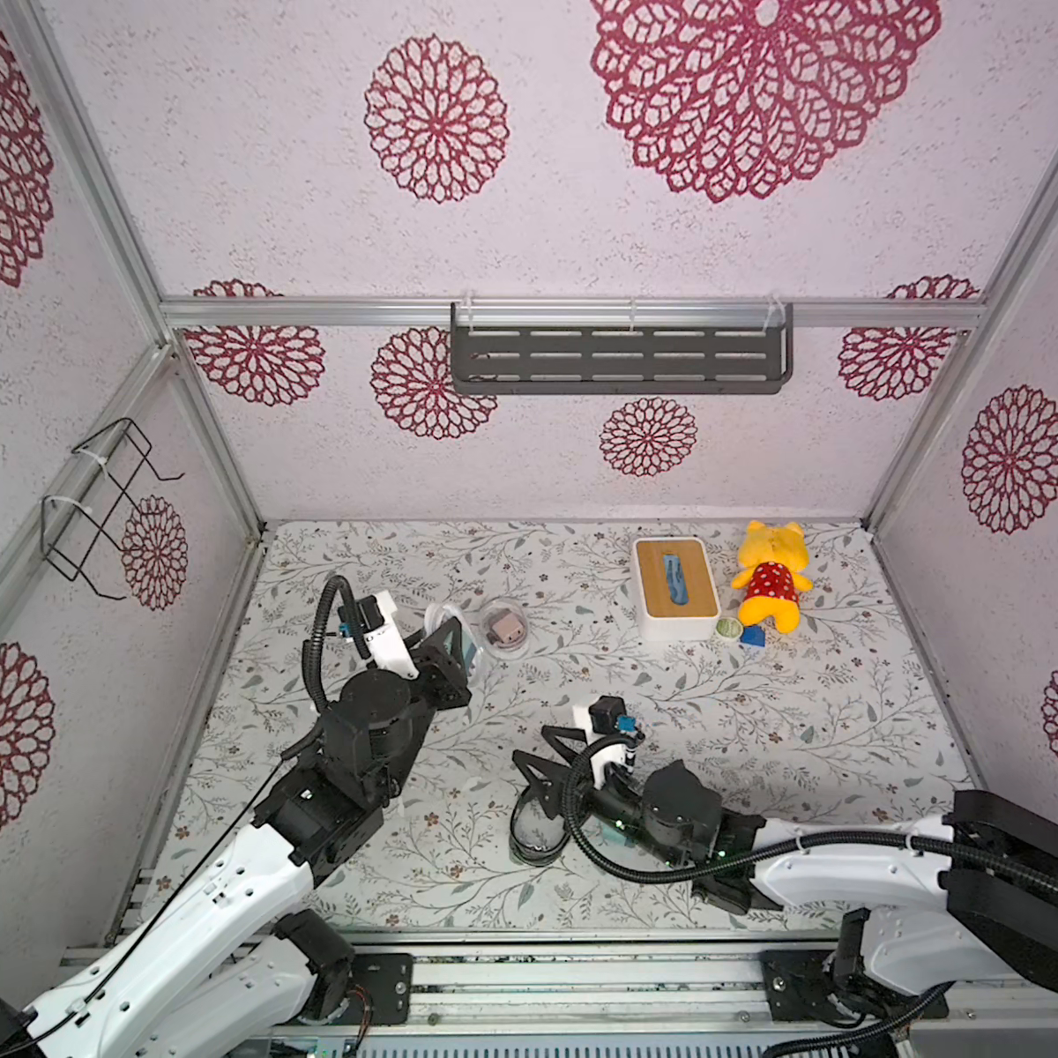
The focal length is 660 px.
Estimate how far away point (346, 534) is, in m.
1.225
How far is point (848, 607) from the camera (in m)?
1.123
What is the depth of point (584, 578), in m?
1.157
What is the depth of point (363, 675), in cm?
55.4
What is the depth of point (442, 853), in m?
0.856
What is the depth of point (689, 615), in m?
1.038
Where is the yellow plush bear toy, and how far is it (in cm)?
(773, 558), 109.0 cm
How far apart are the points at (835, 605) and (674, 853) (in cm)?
65.5
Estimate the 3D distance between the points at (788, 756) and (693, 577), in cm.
31.3
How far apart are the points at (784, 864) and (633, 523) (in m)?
0.785
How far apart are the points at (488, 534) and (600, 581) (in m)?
0.232
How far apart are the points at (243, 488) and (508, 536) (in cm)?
49.1
